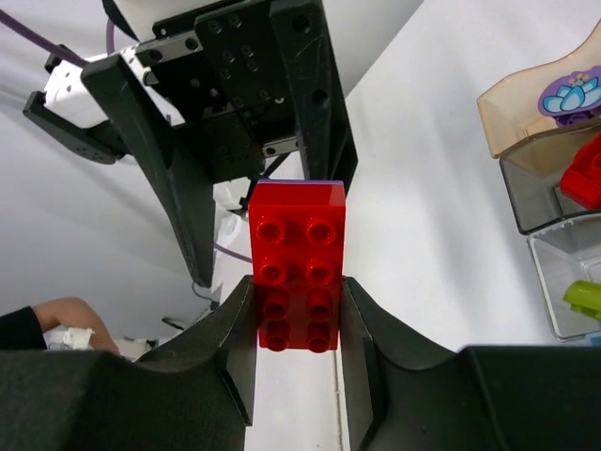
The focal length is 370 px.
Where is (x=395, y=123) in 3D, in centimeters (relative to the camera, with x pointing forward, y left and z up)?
(59.3, -14.2, 17.1)

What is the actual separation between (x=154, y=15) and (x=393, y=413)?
202mm

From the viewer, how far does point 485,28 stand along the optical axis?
1.580 ft

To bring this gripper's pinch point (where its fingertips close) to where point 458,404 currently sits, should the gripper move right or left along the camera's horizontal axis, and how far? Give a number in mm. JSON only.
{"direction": "right", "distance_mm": 21}

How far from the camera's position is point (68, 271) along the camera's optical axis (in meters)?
1.484

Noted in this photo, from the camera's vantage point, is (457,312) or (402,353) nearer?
(402,353)

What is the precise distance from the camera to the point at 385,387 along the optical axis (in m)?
0.068

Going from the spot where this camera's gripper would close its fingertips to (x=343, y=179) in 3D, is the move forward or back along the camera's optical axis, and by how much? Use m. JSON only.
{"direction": "forward", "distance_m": 0.073}

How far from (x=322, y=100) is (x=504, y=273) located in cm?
27.3

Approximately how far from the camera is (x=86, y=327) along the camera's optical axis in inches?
40.34

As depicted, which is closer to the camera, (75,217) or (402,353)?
(402,353)

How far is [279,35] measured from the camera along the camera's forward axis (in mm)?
161

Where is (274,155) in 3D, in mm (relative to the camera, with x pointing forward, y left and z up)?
(244, 21, 49)

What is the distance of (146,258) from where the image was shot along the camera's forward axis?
1482mm

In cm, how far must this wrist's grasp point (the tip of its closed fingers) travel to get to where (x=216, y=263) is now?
111.3

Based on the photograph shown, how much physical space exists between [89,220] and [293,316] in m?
1.363

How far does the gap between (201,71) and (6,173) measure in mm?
1205

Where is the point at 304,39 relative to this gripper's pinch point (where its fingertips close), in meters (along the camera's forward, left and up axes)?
(0.014, -0.002, 0.106)

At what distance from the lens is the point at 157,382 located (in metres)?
0.045

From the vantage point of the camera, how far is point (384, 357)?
6.9 cm

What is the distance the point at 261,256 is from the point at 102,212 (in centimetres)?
131.6

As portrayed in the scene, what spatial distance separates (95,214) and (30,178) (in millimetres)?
213

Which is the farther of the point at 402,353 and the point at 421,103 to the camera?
the point at 421,103

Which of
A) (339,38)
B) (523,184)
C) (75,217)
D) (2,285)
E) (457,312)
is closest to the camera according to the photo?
(523,184)

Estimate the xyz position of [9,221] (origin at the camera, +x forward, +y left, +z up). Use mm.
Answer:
(1226, 999, 30)

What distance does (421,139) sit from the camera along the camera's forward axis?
52.5 cm

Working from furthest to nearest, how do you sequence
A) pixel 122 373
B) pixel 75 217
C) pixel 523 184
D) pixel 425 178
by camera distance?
pixel 75 217, pixel 425 178, pixel 523 184, pixel 122 373
